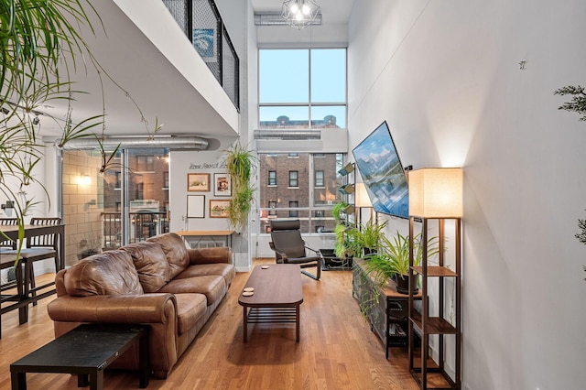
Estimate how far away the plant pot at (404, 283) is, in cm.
295.1
